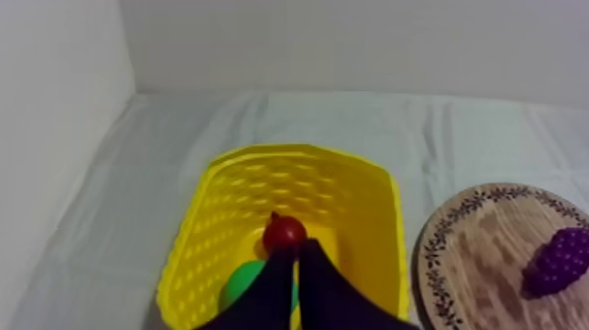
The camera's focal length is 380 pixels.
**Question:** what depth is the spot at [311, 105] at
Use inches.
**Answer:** 26.7 in

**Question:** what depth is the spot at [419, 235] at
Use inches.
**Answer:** 17.7 in

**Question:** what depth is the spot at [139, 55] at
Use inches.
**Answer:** 27.5 in

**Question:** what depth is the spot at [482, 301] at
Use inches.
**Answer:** 14.4 in

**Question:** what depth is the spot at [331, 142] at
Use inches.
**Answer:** 23.4 in

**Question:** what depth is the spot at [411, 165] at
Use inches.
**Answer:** 21.5 in

